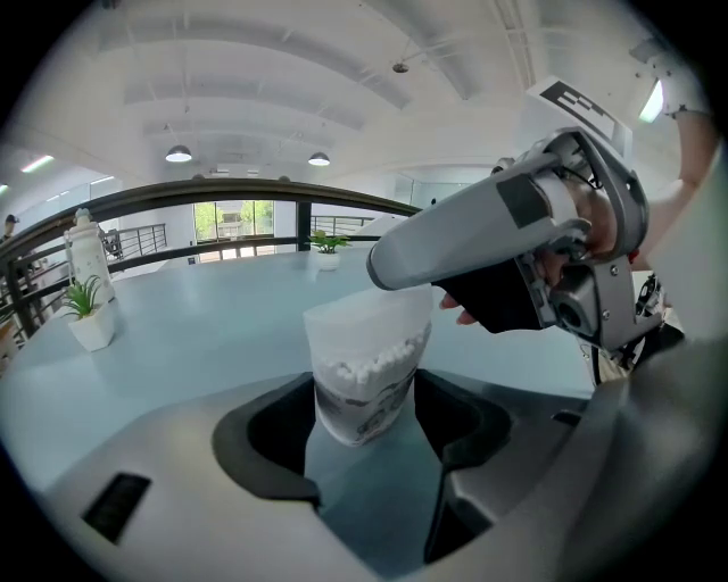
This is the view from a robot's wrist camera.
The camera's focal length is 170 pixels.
In this picture, how far from the camera is the spot at pixel x=340, y=242? (Unit: centimetres) Spell it out.
Answer: Forty centimetres
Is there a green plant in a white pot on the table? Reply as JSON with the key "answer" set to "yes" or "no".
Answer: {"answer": "yes"}
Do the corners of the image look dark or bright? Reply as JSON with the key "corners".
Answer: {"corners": "dark"}
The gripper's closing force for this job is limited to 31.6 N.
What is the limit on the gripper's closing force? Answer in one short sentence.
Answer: The closing force is limited to 31.6 N.
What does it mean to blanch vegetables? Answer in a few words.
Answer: Boil briefly, then cool in ice water
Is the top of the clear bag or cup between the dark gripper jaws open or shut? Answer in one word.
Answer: Open
